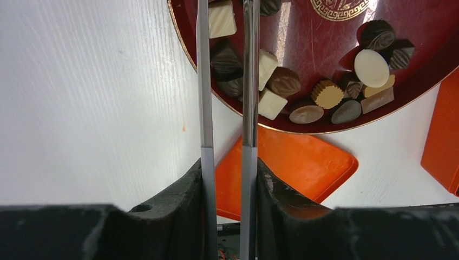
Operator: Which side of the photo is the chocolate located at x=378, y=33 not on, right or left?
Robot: left
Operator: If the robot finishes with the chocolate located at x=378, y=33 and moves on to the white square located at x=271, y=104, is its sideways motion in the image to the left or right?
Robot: left
